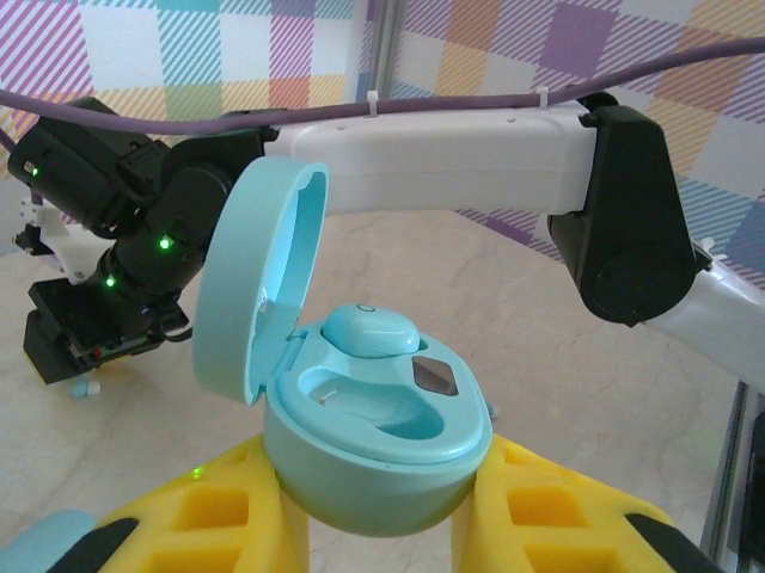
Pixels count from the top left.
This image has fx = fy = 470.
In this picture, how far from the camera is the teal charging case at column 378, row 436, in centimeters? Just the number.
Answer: 6.6
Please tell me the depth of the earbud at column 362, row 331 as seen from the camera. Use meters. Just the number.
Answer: 0.095
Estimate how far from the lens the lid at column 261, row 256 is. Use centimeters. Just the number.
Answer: 6.7
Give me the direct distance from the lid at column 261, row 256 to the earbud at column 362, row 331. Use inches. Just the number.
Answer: 1.4
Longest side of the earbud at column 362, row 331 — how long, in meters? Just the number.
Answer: 0.020
